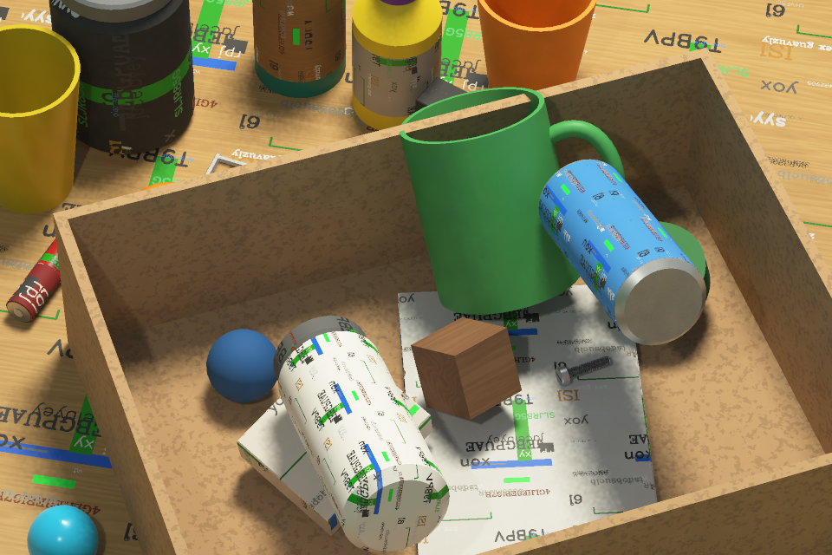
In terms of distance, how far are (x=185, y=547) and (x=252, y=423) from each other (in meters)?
0.20

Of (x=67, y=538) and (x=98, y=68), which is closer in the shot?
(x=67, y=538)

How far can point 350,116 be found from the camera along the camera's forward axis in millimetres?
2019

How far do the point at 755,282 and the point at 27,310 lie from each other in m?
0.43

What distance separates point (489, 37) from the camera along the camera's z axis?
197.3 centimetres

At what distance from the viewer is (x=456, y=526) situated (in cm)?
180.9

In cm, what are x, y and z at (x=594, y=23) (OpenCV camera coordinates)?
(11.6, -16.4, 207.1)

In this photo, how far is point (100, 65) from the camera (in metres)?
1.93

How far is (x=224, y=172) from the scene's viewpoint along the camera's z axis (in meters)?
1.83

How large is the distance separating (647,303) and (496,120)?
0.20 meters

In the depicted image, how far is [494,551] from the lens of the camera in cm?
167.3

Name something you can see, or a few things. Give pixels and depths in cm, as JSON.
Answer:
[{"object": "can", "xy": [622, 252], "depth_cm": 173.6}, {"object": "bolt", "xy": [579, 369], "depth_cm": 186.9}]

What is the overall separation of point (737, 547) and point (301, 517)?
0.25m

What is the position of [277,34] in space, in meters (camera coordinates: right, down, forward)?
(-0.086, -0.151, 1.986)

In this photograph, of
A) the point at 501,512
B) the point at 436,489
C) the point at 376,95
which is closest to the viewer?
the point at 436,489

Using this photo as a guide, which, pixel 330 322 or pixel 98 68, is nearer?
pixel 330 322

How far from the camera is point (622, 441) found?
1847 millimetres

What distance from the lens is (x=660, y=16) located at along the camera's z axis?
6.811 feet
